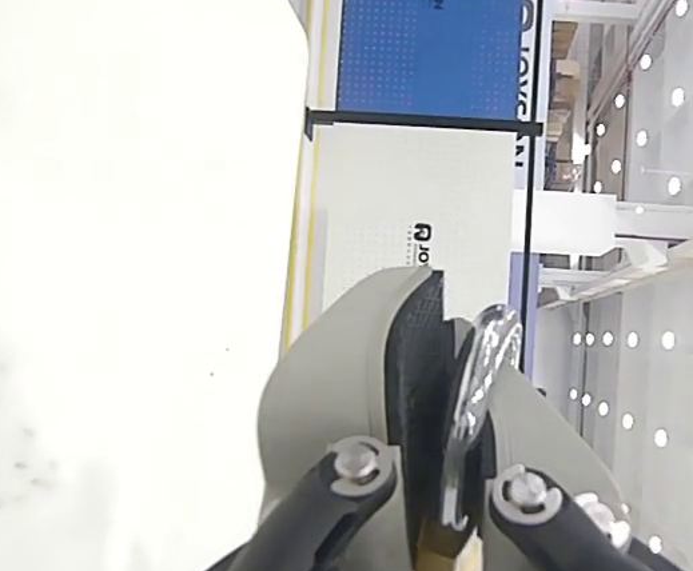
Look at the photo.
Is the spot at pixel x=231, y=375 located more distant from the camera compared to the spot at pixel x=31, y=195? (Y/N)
Y
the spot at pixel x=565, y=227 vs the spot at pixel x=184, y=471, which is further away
the spot at pixel x=565, y=227
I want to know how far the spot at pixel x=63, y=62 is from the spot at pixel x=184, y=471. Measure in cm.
28.0 cm
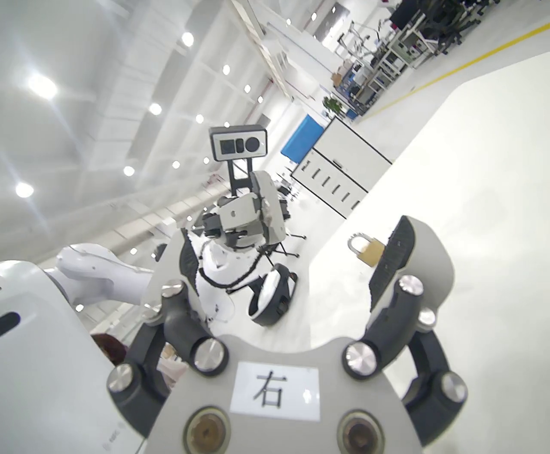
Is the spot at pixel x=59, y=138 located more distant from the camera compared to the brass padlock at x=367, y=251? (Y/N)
Y
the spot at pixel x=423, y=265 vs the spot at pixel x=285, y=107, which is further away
the spot at pixel x=285, y=107
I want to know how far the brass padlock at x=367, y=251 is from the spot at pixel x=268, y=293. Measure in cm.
202.7 cm
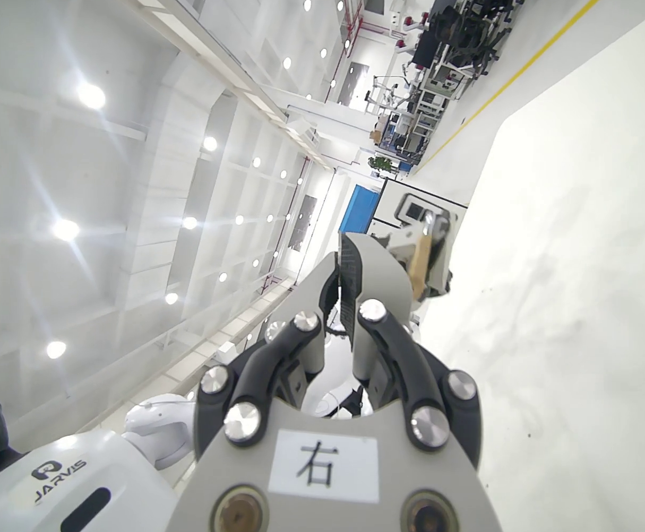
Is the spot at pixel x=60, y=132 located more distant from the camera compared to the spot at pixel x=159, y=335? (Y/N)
N
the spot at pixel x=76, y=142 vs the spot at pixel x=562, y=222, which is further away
the spot at pixel x=76, y=142
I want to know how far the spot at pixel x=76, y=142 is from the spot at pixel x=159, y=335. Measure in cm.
404.1 cm
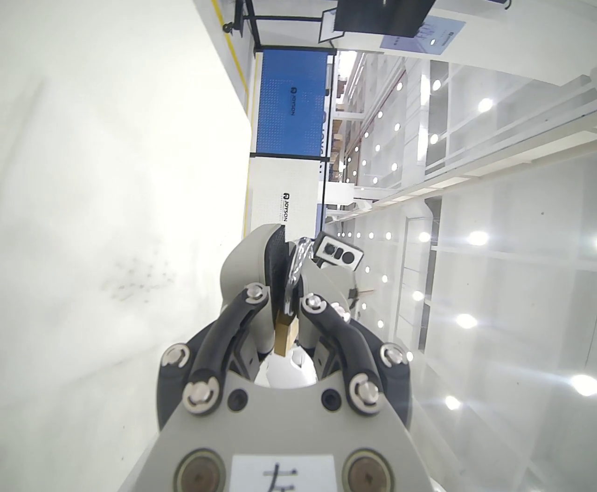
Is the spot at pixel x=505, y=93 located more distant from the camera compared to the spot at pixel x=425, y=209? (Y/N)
N
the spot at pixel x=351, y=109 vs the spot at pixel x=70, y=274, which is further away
the spot at pixel x=351, y=109
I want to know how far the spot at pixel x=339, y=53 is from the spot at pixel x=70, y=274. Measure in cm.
396.5 cm
